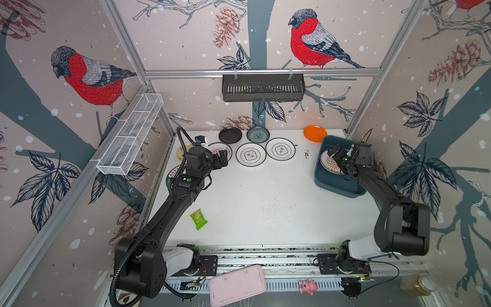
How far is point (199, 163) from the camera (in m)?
0.624
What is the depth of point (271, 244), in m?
0.809
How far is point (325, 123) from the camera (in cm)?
121.1
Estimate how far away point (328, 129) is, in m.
1.219
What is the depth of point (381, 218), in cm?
47.8
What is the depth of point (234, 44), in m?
0.870
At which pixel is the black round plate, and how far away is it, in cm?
(229, 135), 122.2 cm
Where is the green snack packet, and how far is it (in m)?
(197, 217), 0.861 m
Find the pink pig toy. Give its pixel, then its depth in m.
(309, 286), 0.676 m
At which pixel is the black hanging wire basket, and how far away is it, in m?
(264, 87), 1.063 m
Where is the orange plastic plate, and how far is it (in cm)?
(315, 133), 120.4 cm
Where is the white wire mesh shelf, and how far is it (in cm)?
(116, 160), 70.3 cm
